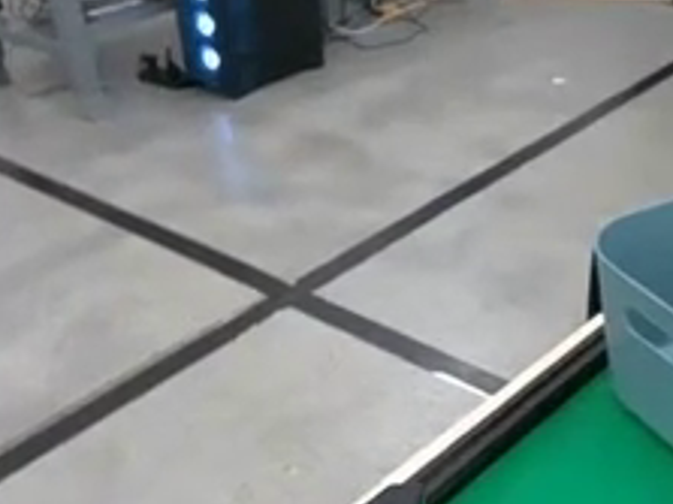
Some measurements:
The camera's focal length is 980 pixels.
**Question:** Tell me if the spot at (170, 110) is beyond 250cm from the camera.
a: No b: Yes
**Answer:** b

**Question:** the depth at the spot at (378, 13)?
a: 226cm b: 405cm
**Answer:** b

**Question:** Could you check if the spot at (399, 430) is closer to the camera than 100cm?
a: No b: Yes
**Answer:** a

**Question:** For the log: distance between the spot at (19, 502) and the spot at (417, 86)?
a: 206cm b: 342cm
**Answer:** a

